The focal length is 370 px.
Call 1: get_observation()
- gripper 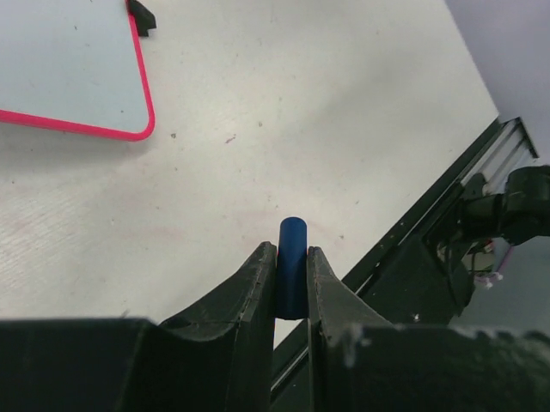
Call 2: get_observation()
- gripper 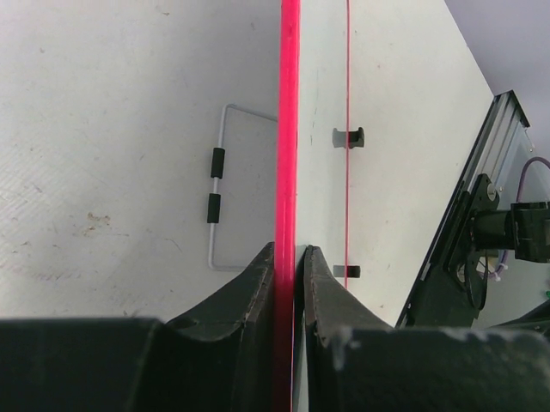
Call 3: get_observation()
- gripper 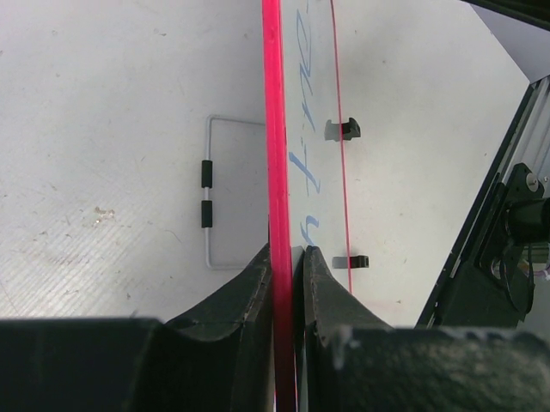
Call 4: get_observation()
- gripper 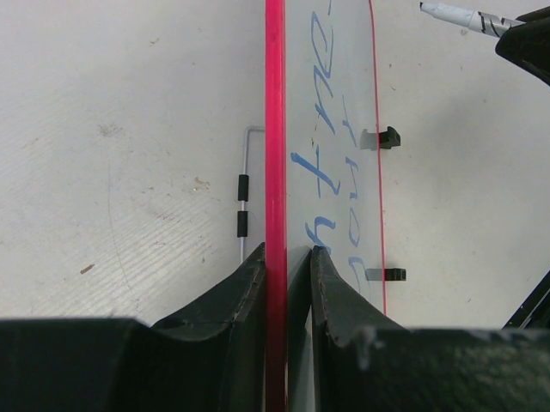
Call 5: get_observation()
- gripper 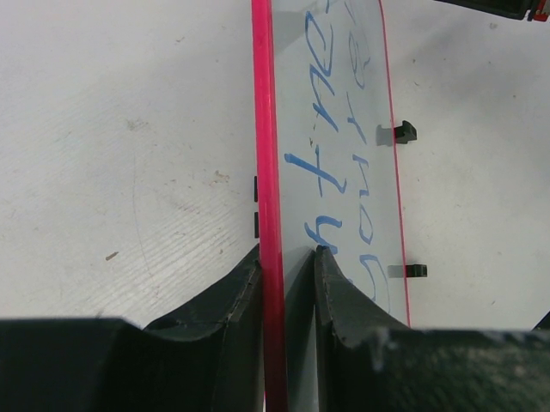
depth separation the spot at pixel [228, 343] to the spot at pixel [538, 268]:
36 centimeters
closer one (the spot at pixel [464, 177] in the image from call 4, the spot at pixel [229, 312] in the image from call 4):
The spot at pixel [229, 312] in the image from call 4
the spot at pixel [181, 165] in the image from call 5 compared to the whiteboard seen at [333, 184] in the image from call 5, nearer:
The whiteboard seen at [333, 184] in the image from call 5
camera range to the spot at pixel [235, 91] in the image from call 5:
40 centimeters
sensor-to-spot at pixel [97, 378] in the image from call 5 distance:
3 centimeters
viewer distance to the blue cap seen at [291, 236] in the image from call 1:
14 centimeters
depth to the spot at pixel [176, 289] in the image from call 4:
35 centimeters
